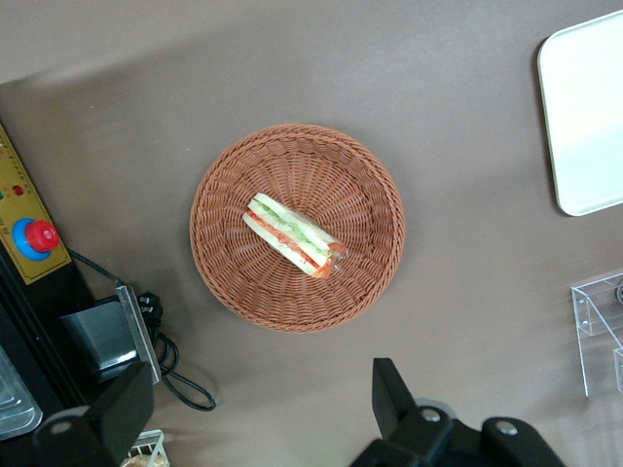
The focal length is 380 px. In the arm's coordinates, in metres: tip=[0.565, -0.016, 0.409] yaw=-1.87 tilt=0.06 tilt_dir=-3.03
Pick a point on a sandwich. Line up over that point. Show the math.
Sandwich: at (294, 236)
Where the gripper would land: (296, 223)
Gap right in the picture ≈ -0.003 m
Gap up in the picture ≈ -0.015 m
Picture right, in the arm's axes = (cos(yaw), sin(yaw)) = (cos(-1.87), sin(-1.87)) = (-0.295, -0.956)
Picture up, in the arm's axes = (-sin(yaw), cos(yaw)) = (0.956, -0.295)
Move = gap right × picture right + gap up × picture up = -0.003 × (-0.295, -0.956) + (-0.015) × (0.956, -0.295) = (-0.013, 0.007) m
Target = tip + move = (0.565, -0.016) + (-0.013, 0.007) = (0.552, -0.009) m
Length of the move = √((-0.013)² + 0.007²) = 0.015 m
Lined up before the move (within 0.02 m)? 0.015 < 0.02, so yes
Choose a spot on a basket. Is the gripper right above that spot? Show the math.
Basket: at (225, 273)
Where the gripper would land: (296, 223)
Gap right in the picture ≈ -0.105 m
Gap up in the picture ≈ -0.083 m
Picture right, in the arm's axes = (cos(yaw), sin(yaw)) = (cos(-1.87), sin(-1.87)) = (-0.295, -0.956)
Picture up, in the arm's axes = (-sin(yaw), cos(yaw)) = (0.956, -0.295)
Move = gap right × picture right + gap up × picture up = -0.105 × (-0.295, -0.956) + (-0.083) × (0.956, -0.295) = (-0.048, 0.125) m
Target = tip + move = (0.565, -0.016) + (-0.048, 0.125) = (0.517, 0.109) m
Length of the move = √((-0.048)² + 0.125²) = 0.134 m
Lined up (within 0.02 m)? 0.134 ≥ 0.02, so no
